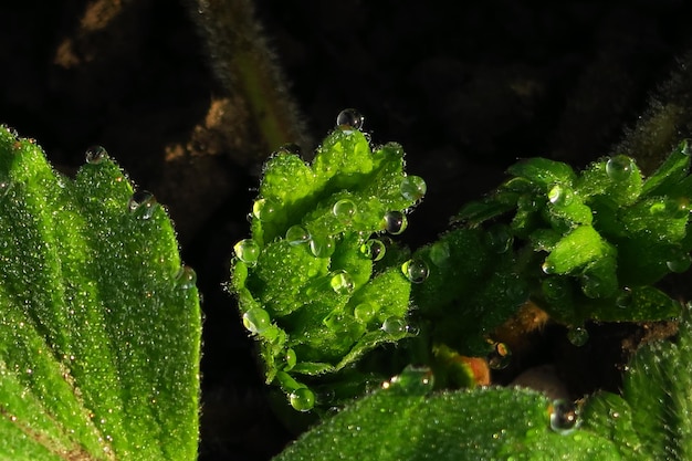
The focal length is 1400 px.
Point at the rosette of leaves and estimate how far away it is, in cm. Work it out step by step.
Pixel: (326, 260)
Edge pixels: (295, 406), (357, 114)
Apparent size = √((357 − 295)² + (406 − 114)²) = 299 px
Actual size ≈ 1.9 cm
Distance from the camera = focal length × actual size / apparent size = 1400 × 1.9 / 299 = 8.9 cm
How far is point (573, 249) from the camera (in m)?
0.09
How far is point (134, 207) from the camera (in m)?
0.09
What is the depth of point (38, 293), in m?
0.09
